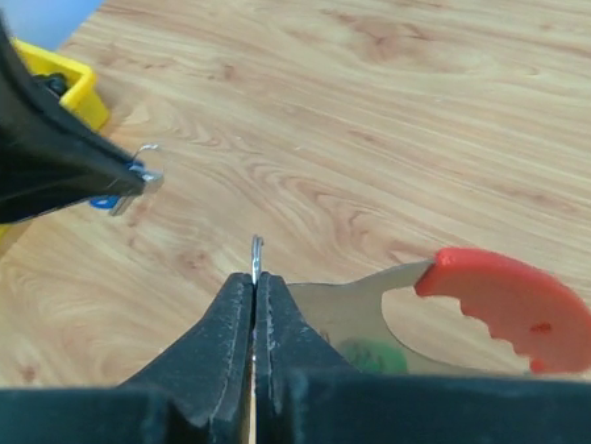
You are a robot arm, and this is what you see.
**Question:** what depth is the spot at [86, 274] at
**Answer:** Approximately 0.502 meters.

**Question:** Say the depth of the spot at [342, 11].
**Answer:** Approximately 0.591 meters.

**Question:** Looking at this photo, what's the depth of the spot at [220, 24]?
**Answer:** Approximately 0.645 meters.

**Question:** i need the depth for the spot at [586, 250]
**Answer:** Approximately 0.385 meters.

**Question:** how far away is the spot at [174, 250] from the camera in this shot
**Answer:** Approximately 0.486 meters.

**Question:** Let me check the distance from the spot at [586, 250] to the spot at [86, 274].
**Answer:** Approximately 0.400 meters.

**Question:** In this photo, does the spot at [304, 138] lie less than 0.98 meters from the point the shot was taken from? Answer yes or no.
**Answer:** Yes.

